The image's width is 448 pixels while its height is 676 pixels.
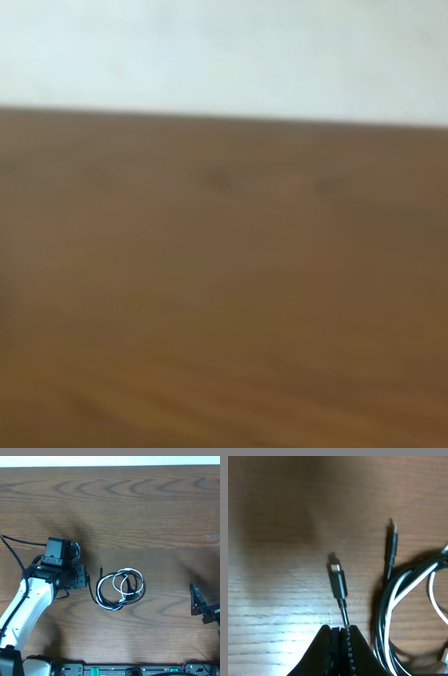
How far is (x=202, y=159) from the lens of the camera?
0.64 meters

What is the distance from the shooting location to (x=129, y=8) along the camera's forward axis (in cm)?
69.1

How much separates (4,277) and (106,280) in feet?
0.23

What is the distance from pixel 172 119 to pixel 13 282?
0.23 m

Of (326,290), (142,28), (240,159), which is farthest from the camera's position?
(142,28)

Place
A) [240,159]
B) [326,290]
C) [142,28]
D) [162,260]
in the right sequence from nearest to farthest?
[326,290]
[162,260]
[240,159]
[142,28]

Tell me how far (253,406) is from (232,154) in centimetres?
27.7

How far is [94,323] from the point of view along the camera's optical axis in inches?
19.32

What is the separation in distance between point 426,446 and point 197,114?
0.42m

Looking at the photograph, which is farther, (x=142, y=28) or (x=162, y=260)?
(x=142, y=28)

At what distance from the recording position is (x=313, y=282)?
0.48 m

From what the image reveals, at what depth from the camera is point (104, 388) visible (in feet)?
1.44

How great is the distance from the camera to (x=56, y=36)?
0.74 m

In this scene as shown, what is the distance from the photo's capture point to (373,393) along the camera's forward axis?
393mm

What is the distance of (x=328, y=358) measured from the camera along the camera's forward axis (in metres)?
0.42

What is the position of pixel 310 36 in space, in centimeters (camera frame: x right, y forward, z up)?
(6.9, 62.6, 14.4)

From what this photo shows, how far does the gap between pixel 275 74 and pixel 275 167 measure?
9.2 cm

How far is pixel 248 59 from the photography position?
663 mm

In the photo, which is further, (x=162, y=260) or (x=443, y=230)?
(x=162, y=260)

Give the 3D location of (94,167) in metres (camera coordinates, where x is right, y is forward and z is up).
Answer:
(-0.097, 0.665, 0.044)

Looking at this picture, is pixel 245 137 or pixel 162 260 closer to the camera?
pixel 162 260

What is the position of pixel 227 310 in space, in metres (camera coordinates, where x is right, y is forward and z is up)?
(0.004, 0.474, -0.050)

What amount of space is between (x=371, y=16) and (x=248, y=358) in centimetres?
29.1
